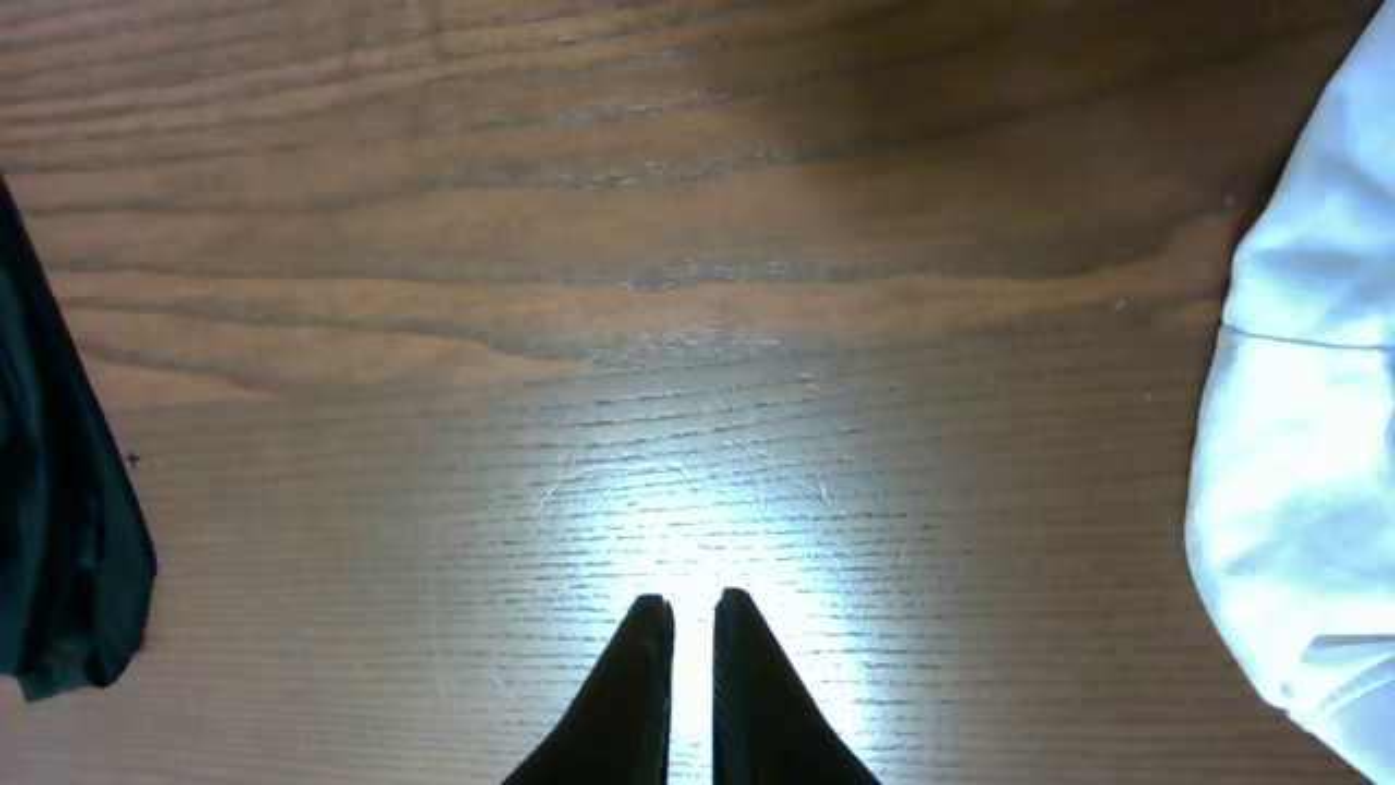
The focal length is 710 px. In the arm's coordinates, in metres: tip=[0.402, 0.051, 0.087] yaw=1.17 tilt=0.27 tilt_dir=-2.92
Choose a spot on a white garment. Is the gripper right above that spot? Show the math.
White garment: pixel (1291, 511)
Spot straight below the gripper: (751, 442)
Error right in the picture ≈ 0.125 m
Error up in the picture ≈ -0.007 m
Picture right, in the arm's axes = (cos(yaw), sin(yaw)) = (cos(1.17), sin(1.17)) = (0.390, 0.921)
Picture up, in the arm's axes = (-sin(yaw), cos(yaw)) = (-0.921, 0.390)
Move = error right * picture right + error up * picture up = 0.125 * (0.390, 0.921) + (-0.007) * (-0.921, 0.390) = (0.055, 0.112) m
New position = tip + move = (0.402, 0.051) + (0.055, 0.112) = (0.457, 0.163) m
Length of the move = sqrt(0.055^2 + 0.112^2) = 0.125 m
Lined up (within 0.02 m)? 0.125 >= 0.02, so no
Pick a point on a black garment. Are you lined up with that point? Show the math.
Black garment: pixel (75, 541)
Spot straight below the gripper: (751, 442)
Error right in the picture ≈ -0.224 m
Error up in the picture ≈ -0.046 m
Picture right, in the arm's axes = (cos(yaw), sin(yaw)) = (cos(1.17), sin(1.17)) = (0.390, 0.921)
Picture up, in the arm's axes = (-sin(yaw), cos(yaw)) = (-0.921, 0.390)
Move = error right * picture right + error up * picture up = -0.224 * (0.390, 0.921) + (-0.046) * (-0.921, 0.390) = (-0.045, -0.224) m
New position = tip + move = (0.402, 0.051) + (-0.045, -0.224) = (0.357, -0.173) m
Length of the move = sqrt((-0.045)^2 + (-0.224)^2) = 0.228 m
Lined up (within 0.02 m)? 0.228 >= 0.02, so no
